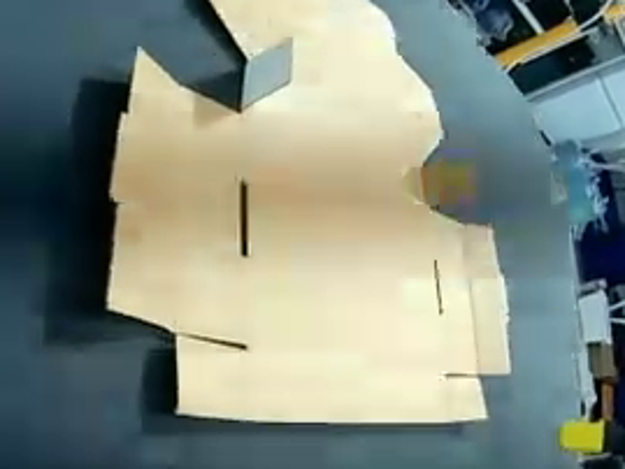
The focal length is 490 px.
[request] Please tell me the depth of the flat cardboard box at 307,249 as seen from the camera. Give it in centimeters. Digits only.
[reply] 28.5
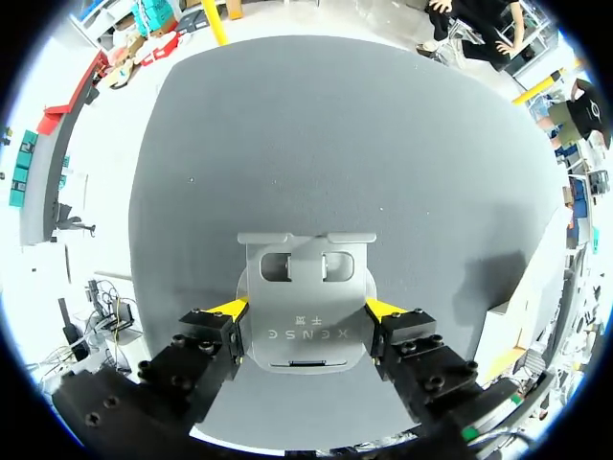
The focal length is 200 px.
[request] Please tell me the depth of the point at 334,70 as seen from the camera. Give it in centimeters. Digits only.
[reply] 21.4
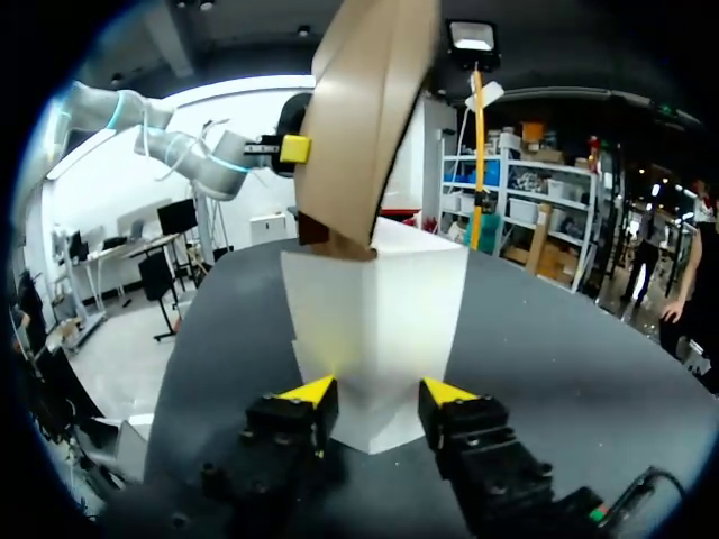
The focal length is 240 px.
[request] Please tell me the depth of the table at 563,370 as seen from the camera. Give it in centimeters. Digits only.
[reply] 19.3
